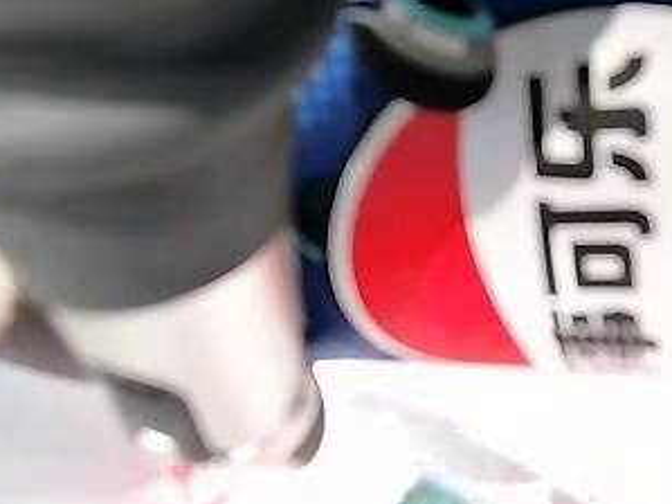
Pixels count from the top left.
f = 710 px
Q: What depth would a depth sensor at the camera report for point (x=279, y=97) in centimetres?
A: Approximately 6.2 centimeters
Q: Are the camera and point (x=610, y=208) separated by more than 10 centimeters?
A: No
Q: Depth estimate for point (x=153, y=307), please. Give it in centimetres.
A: Approximately 7.5 centimeters
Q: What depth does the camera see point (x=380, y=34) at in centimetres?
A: Approximately 7.8 centimeters
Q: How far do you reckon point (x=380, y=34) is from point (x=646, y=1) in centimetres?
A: Approximately 2.9 centimeters
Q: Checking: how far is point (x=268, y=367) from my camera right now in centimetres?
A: Approximately 8.6 centimeters
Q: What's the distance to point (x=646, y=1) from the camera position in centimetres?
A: Approximately 7.1 centimeters
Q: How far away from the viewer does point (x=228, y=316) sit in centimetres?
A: Approximately 7.8 centimeters
